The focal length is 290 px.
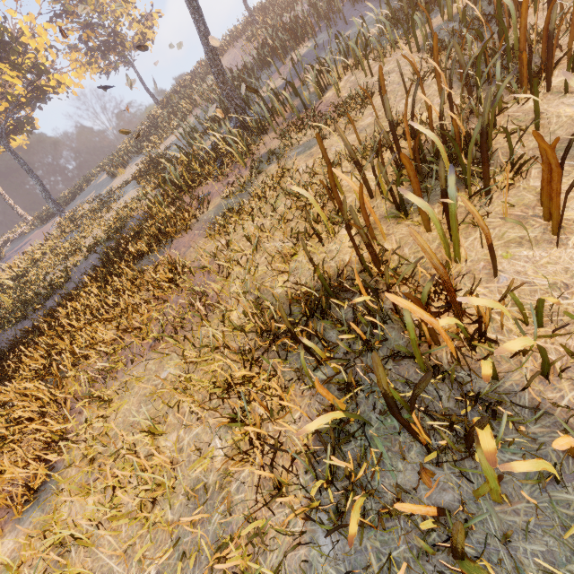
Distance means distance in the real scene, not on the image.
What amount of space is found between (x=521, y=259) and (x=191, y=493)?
12.6 feet

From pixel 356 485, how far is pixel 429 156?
14.7ft

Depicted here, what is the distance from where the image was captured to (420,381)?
4.84ft

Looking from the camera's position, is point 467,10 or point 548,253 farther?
point 467,10

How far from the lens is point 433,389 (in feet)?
7.72

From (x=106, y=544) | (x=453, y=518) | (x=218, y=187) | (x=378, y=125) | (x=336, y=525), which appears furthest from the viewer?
(x=218, y=187)

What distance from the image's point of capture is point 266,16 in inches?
1076

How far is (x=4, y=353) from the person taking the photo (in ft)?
28.0

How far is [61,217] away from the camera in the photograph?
26844 millimetres

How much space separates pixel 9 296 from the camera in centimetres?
1404

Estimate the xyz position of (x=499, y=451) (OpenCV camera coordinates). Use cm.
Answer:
(142, 110, 192)

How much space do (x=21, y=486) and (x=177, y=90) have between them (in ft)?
128

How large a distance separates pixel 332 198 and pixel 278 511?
13.5ft

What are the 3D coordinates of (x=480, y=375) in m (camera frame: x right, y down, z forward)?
(1.50, 0.69, 2.23)

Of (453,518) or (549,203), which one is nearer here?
(453,518)

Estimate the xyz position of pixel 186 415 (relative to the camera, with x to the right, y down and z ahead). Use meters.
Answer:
(-1.28, 1.65, 3.68)

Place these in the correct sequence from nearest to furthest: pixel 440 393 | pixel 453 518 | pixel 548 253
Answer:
pixel 453 518 < pixel 440 393 < pixel 548 253

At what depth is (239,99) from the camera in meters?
11.3

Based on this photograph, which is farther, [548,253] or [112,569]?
[112,569]

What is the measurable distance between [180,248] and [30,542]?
553cm

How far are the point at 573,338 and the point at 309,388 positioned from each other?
2.04 metres

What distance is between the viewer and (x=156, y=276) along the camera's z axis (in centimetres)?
599

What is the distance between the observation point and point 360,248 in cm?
362
